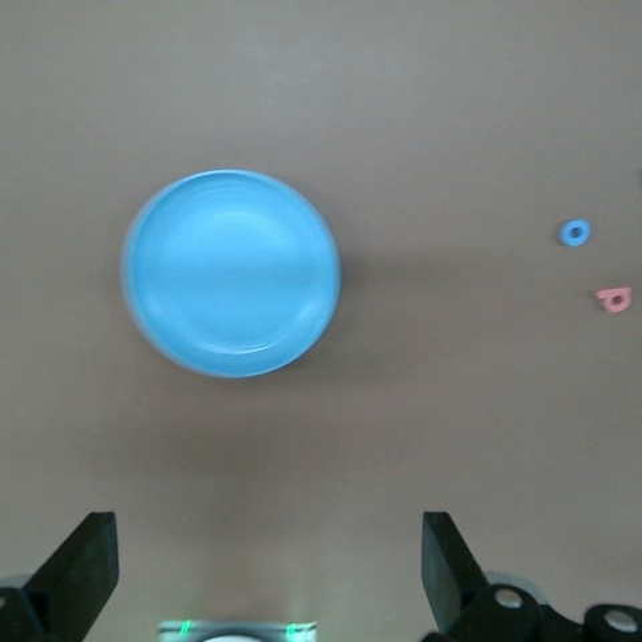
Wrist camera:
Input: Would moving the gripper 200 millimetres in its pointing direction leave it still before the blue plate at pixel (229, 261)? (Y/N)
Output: Y
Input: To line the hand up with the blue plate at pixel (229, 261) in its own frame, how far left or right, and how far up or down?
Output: 2.4 inches left, 3.7 inches up
